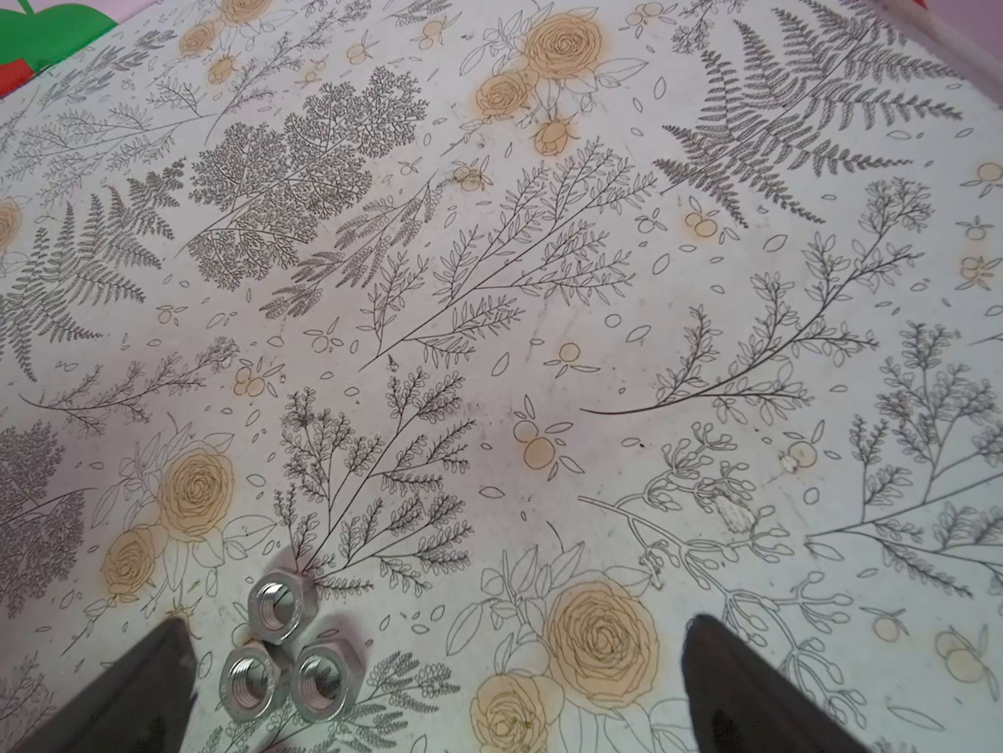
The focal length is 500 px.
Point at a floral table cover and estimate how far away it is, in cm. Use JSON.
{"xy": [509, 277], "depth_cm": 23.5}
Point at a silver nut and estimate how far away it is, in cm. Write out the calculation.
Position in the image: (285, 595)
Endpoints: (248, 607), (316, 607)
Size in pixels = 316 − 248 = 68 px
Physical size ≈ 2.7 cm
Distance = focal length × physical size / size in pixels = 500 × 2.7 / 68 = 19.9 cm
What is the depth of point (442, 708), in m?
0.186
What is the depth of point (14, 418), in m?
0.275
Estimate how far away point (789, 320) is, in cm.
20.1
